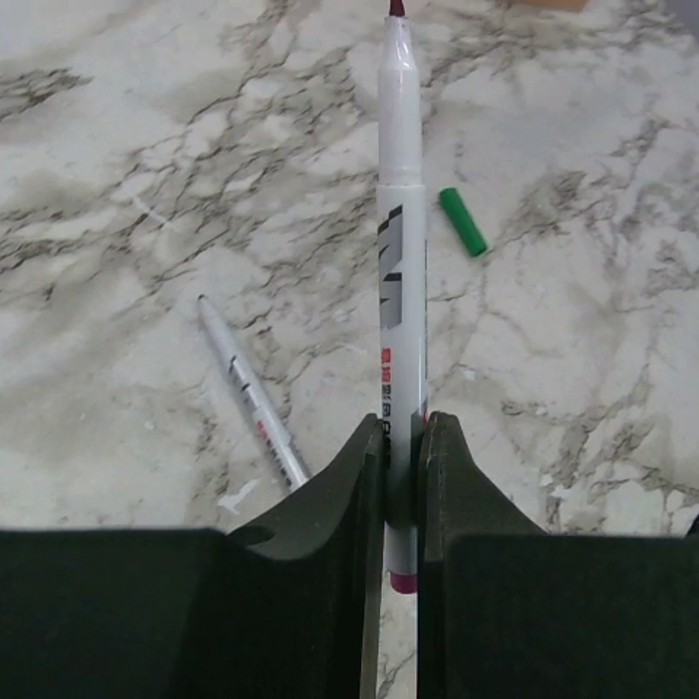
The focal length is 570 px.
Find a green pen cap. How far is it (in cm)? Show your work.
Location: (452, 203)
Opposite edges: (444, 189), (480, 254)
Span in the image = √((480 - 444)² + (254 - 189)²) = 74 px
Physical span ≈ 4.4 cm
Distance from the camera = focal length · physical span / span in the image = 570 · 4.4 / 74 = 33.9 cm
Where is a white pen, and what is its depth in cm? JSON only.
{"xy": [399, 195], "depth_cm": 10.8}
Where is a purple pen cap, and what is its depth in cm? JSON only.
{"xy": [404, 583], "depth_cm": 12.6}
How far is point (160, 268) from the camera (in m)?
0.249
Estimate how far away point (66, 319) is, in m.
0.225
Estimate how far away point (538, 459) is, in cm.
30.0
